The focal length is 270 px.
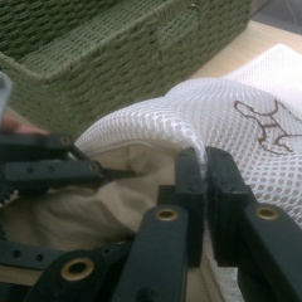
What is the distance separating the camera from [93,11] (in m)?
0.512

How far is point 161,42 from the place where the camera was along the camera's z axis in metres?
0.326

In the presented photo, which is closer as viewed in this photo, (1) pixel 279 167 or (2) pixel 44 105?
(1) pixel 279 167

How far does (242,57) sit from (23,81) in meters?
0.317

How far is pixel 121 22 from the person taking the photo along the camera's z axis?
502mm

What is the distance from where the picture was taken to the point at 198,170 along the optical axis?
0.284ft

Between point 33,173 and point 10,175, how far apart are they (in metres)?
0.011

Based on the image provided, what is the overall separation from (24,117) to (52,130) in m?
0.072

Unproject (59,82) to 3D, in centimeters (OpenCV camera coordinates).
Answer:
(-8.0, -6.1, 25.0)

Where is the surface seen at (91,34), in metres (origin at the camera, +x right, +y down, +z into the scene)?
(-0.102, -0.203, 0.486)

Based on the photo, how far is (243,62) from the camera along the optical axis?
41.4 cm

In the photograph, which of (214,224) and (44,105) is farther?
(44,105)

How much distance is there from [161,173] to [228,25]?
0.374m

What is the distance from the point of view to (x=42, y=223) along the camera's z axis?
163 millimetres

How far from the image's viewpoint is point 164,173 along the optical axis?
0.125 meters

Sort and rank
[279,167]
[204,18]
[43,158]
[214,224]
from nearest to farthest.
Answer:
[214,224]
[279,167]
[43,158]
[204,18]

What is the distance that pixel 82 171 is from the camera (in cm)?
15.4
